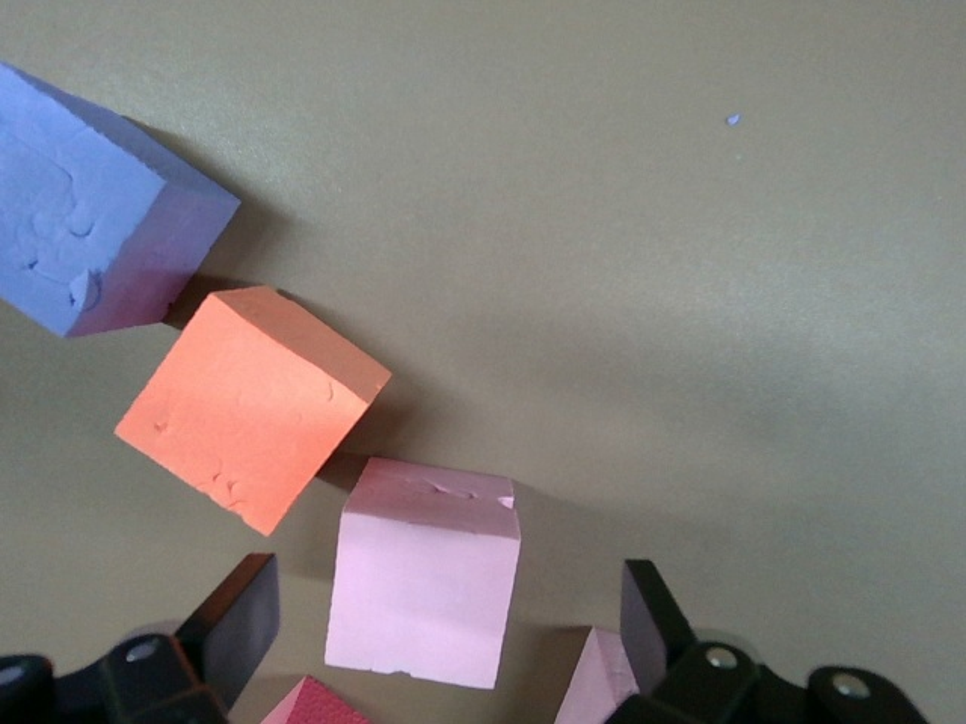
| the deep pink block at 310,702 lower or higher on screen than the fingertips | lower |
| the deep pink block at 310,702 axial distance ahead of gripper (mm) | 92 |
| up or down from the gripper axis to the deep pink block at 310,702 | down |
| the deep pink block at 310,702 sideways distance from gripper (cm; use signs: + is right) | -7.1 |
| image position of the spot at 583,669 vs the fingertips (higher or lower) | lower |
